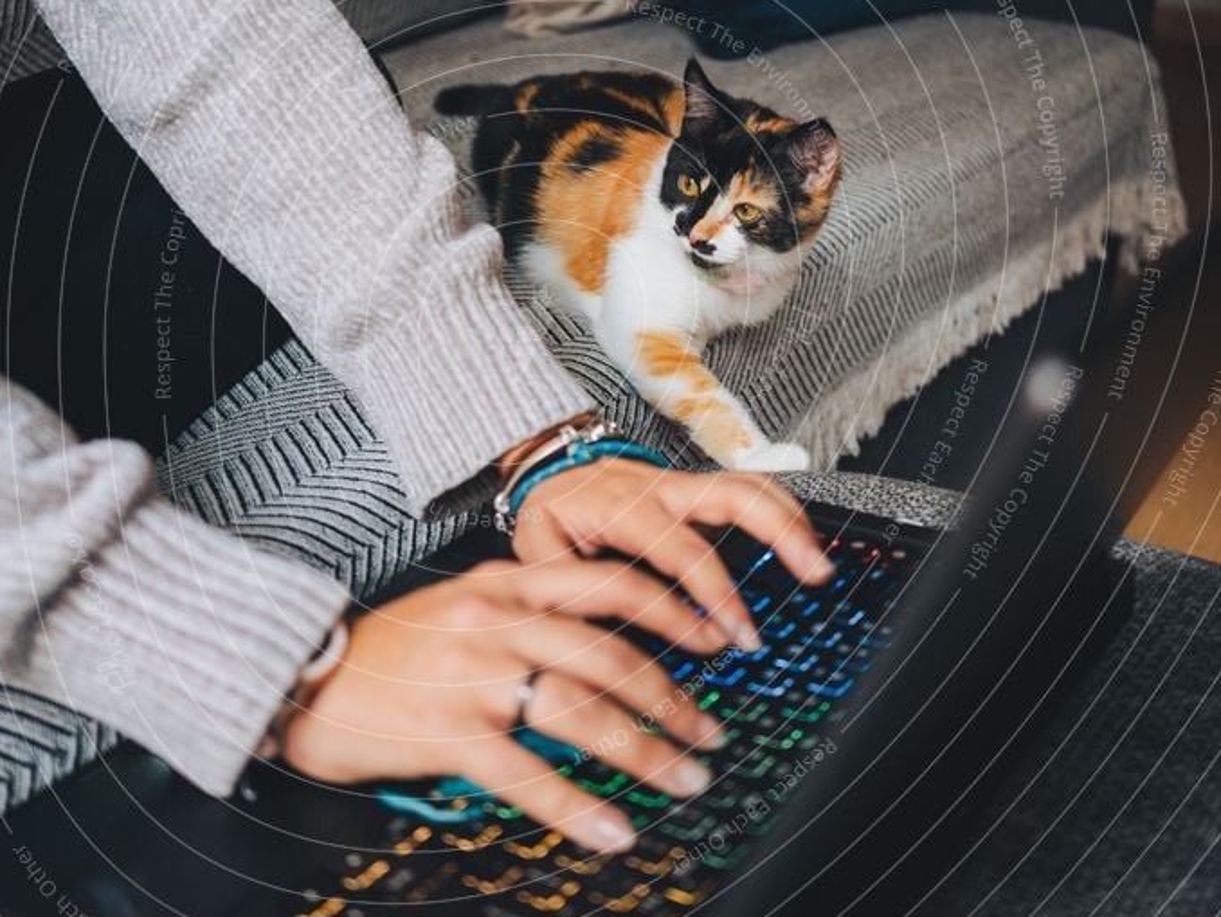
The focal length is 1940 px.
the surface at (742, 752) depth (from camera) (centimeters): 61.7
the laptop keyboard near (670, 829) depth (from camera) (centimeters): 59.3
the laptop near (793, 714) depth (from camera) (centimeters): 62.7
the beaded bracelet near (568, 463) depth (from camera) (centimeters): 67.6
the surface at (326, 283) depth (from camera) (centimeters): 70.7
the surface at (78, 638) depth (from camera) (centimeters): 59.6
